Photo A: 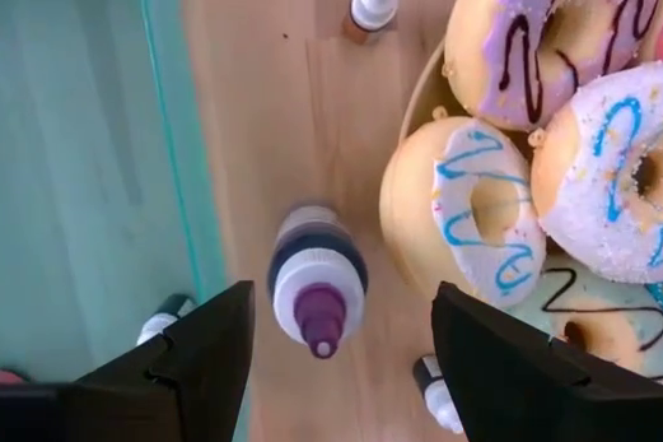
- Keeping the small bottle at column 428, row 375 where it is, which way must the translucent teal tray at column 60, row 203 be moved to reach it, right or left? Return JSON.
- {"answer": "right"}
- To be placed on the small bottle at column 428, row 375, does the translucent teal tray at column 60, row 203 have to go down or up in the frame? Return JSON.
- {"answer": "down"}
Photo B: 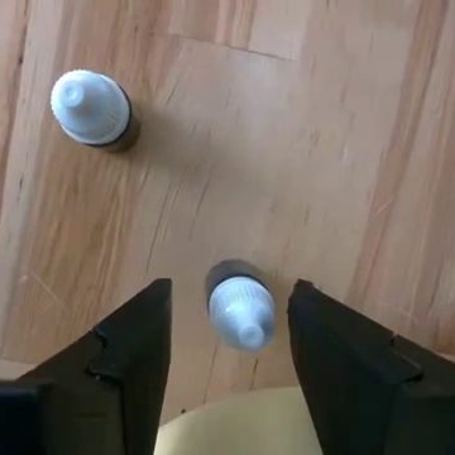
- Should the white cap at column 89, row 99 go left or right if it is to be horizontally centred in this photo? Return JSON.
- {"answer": "right"}
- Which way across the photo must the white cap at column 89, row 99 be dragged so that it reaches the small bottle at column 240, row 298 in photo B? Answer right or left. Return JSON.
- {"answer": "right"}
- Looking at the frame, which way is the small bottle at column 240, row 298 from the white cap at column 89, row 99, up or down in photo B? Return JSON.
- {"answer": "down"}
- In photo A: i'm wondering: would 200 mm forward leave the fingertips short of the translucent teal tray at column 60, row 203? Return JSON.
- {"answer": false}
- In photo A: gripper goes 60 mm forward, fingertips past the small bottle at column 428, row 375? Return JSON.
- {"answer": false}
